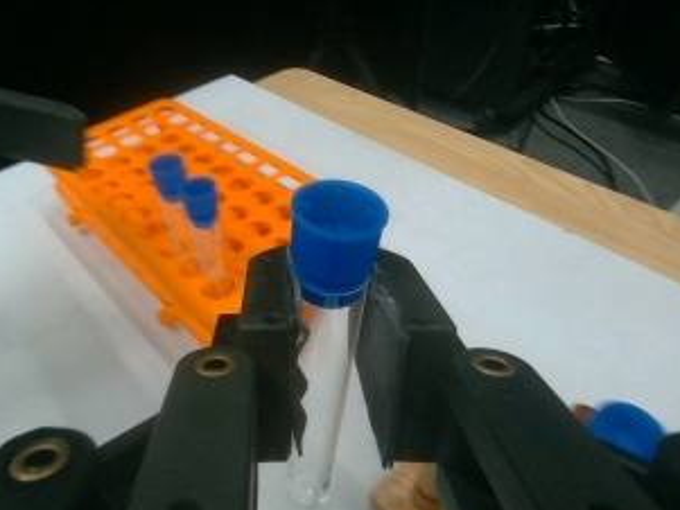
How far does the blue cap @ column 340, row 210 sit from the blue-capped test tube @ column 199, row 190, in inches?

roughly 5.9 in

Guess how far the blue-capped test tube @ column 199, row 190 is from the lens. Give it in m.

roughly 0.213 m

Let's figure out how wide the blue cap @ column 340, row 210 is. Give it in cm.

roughly 1.2 cm

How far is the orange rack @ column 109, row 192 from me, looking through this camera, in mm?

roughly 336 mm

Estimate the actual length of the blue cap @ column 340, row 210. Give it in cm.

roughly 1.8 cm

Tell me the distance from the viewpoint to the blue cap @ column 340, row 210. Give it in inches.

roughly 2.8 in

